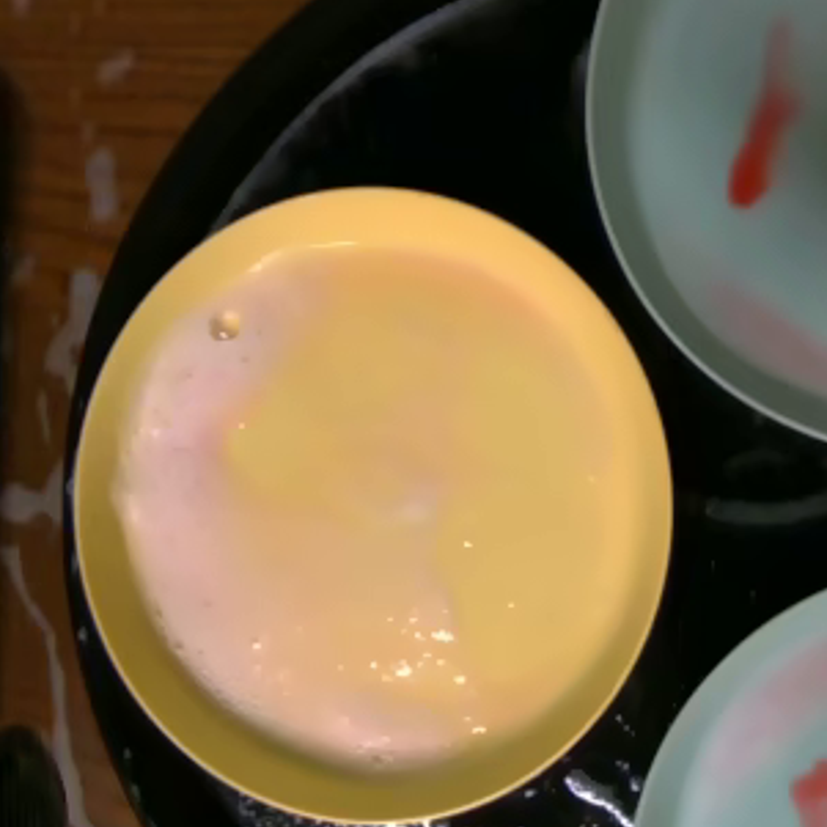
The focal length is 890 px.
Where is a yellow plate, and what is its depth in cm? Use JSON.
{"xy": [391, 218], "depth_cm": 26.3}
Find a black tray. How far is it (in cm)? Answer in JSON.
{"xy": [410, 89], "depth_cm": 27.4}
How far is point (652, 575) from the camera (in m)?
0.238
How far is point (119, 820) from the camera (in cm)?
30.4
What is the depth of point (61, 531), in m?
0.310
